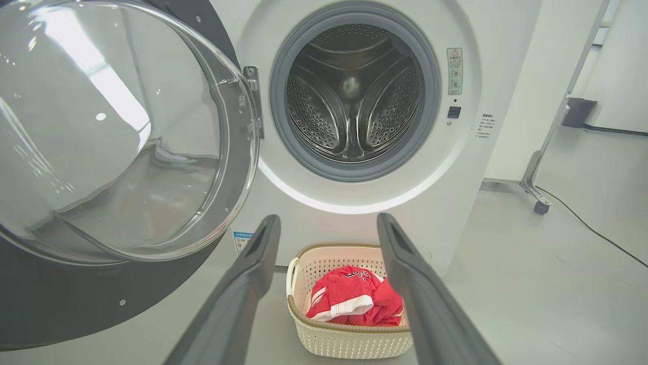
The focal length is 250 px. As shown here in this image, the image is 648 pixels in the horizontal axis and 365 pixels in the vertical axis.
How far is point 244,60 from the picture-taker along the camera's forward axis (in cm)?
45.4

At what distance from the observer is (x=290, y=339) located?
52.0 cm

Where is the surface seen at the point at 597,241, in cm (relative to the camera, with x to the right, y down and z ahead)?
(102.8, 17.5, 87.1)

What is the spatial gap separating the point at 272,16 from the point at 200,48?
0.176 meters

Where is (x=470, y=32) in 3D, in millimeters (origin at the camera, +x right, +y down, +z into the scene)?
(244, -268, 397)

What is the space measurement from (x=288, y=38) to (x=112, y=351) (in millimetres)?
637

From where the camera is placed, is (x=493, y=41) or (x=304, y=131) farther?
(x=304, y=131)

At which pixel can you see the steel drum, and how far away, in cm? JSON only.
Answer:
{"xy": [355, 96], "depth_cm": 55.2}

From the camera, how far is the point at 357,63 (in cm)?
51.5

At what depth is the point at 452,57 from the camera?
42.7 cm

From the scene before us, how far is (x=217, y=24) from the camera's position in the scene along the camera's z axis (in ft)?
1.182

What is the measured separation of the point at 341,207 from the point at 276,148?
0.659 ft

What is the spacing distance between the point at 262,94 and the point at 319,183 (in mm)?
223

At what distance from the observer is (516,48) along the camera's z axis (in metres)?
0.403

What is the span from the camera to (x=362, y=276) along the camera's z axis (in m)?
0.560

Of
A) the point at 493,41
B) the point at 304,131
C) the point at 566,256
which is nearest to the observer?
the point at 493,41

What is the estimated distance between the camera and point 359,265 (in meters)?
0.626
